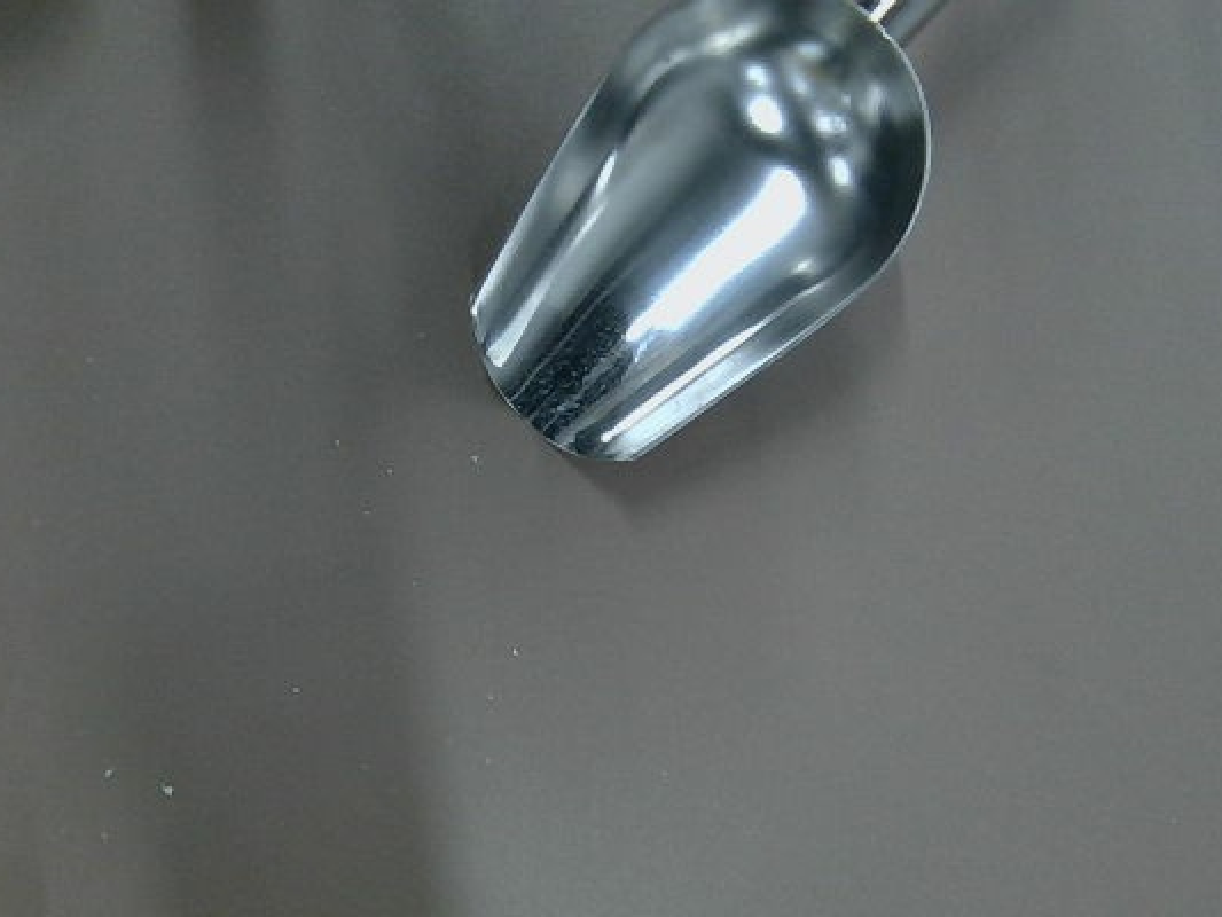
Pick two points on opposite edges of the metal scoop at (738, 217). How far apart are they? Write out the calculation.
Physical span ≈ 9.6 cm
Edges: (586, 107), (851, 300)
Span in the image = √((851 - 586)² + (300 - 107)²) = 328 px
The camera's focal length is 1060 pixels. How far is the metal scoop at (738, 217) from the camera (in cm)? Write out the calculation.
Depth = focal length · physical span / span in the image = 1060 · 9.6 / 328 = 31.0 cm
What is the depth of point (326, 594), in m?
0.339
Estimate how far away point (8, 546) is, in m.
0.338
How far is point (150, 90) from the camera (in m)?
0.338
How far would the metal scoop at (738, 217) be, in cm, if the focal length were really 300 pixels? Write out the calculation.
Depth = focal length · physical span / span in the image = 300 · 9.6 / 328 = 8.8 cm
